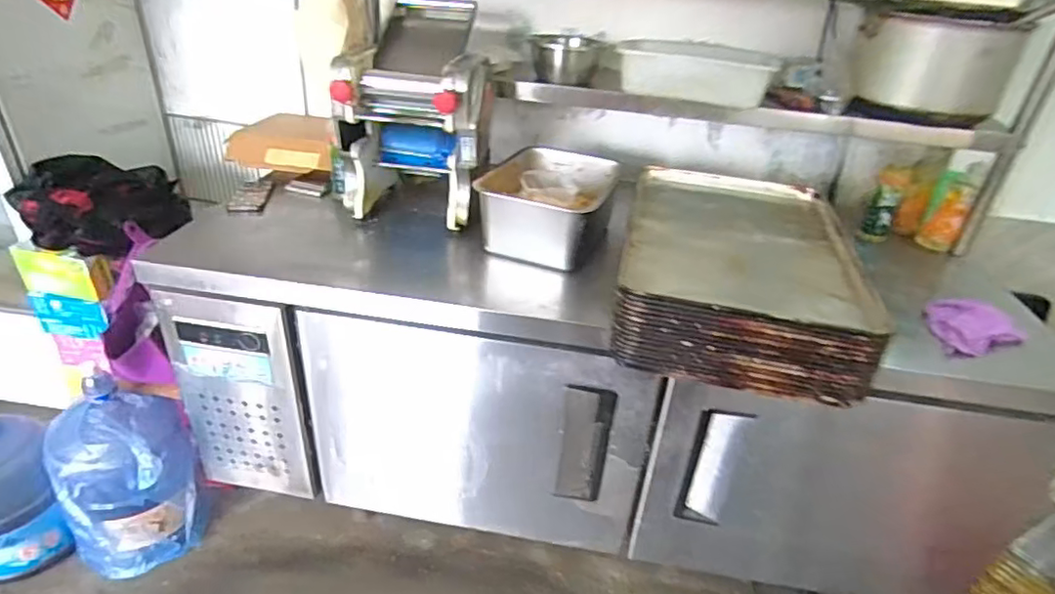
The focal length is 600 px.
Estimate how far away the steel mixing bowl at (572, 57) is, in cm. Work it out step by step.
Opposite edges: (530, 42), (604, 42)
Actual size ~ 18.0 cm
Size in pixels = 604 - 530 = 74 px
Distance from the camera = focal length * actual size / size in pixels = 600 * 18.0 / 74 = 145.9 cm
